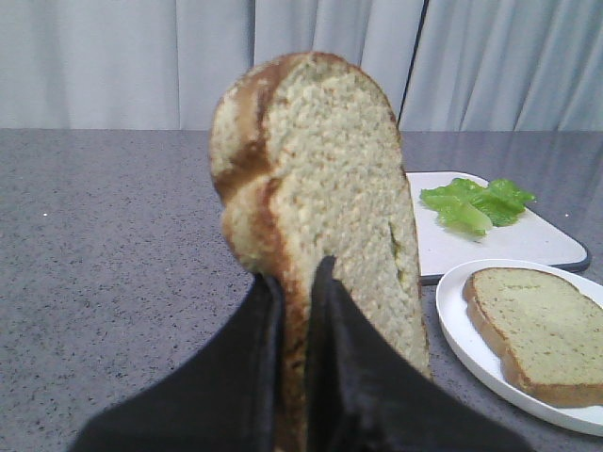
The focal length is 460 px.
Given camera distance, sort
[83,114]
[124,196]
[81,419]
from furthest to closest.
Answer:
1. [83,114]
2. [124,196]
3. [81,419]

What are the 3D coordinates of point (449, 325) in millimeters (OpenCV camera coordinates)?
(118, 96, 371)

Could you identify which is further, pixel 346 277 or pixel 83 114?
pixel 83 114

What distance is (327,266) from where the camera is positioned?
0.120 m

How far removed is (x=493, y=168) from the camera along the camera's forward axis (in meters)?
0.743

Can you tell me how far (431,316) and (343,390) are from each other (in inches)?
13.22

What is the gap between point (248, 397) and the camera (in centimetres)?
6.5

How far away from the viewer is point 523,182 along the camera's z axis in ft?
2.300

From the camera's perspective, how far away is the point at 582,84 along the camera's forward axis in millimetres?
948

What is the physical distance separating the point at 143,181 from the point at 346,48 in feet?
1.372

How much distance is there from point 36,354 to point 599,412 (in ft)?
1.242

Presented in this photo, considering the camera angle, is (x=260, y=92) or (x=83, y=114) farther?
(x=83, y=114)

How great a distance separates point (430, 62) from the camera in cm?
84.3

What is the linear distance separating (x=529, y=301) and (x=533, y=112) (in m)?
0.685

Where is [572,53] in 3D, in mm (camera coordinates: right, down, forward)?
(524, -295, 903)

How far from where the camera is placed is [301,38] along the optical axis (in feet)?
2.484

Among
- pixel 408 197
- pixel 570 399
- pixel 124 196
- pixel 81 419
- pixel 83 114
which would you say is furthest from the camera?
pixel 83 114

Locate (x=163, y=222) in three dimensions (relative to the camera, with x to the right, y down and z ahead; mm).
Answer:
(-146, 19, 487)

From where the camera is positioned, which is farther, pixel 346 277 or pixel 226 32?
pixel 226 32

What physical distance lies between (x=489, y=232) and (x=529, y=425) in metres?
0.268

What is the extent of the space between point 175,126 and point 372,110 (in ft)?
2.104

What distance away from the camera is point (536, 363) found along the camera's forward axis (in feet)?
1.048

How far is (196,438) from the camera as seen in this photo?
53 millimetres
